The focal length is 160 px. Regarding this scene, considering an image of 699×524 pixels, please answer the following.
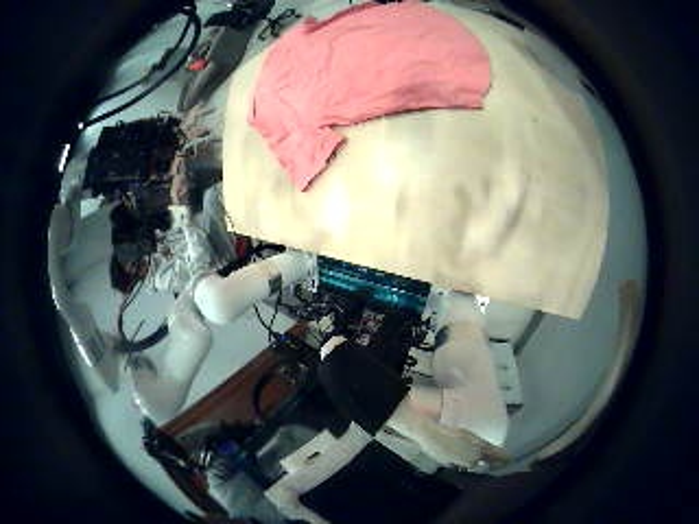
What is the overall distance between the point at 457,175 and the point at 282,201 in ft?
1.378

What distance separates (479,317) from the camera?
0.722 feet

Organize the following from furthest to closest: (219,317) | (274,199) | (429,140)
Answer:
1. (274,199)
2. (219,317)
3. (429,140)

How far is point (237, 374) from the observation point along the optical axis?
110.2 centimetres

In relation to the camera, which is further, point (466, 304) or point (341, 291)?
point (341, 291)

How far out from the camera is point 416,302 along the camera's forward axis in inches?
14.93

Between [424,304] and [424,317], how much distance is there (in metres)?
0.037

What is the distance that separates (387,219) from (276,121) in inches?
16.20

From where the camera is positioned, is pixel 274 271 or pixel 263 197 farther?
pixel 263 197

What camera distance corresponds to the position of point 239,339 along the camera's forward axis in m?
1.459

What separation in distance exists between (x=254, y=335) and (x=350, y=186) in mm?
1868

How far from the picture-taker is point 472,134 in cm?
18.3

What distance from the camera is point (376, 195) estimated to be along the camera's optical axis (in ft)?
1.004

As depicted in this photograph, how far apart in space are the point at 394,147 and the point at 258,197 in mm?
432

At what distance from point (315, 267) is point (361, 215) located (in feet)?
0.780

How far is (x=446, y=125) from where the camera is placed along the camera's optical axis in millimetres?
200

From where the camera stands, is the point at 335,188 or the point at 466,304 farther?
the point at 335,188

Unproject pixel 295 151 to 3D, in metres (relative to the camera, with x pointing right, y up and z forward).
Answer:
(-0.120, 0.267, 0.362)

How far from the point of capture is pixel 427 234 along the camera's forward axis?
0.924 feet

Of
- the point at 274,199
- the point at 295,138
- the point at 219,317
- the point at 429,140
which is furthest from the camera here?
the point at 274,199

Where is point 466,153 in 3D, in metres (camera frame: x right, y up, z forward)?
(0.203, 0.172, 0.202)

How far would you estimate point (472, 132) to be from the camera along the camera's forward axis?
0.182 meters

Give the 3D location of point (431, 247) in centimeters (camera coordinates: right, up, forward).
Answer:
(16.3, 1.8, 28.5)
